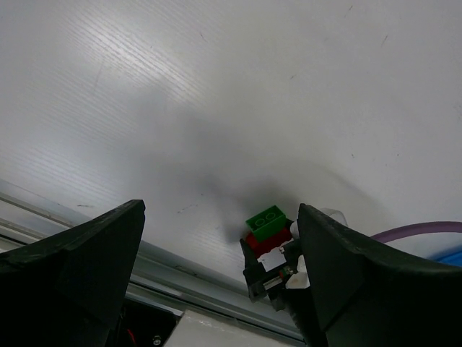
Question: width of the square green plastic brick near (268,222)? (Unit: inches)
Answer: 2 inches

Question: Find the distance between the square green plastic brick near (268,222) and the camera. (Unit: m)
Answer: 0.36 meters

